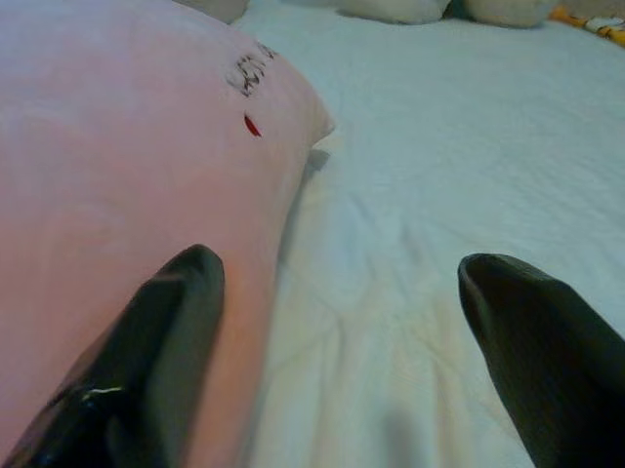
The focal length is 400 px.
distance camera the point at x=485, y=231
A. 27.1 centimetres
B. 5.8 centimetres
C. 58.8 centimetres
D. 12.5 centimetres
A.
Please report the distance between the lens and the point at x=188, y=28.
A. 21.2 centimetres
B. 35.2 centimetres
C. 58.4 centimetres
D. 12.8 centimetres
A.
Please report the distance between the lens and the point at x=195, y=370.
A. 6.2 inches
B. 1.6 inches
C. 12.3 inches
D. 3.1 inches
D.
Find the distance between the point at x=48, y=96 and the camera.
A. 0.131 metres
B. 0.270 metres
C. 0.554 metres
A.
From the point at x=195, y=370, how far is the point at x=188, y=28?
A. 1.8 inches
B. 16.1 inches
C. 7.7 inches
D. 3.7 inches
C.
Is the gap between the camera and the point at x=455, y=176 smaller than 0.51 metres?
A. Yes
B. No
A.
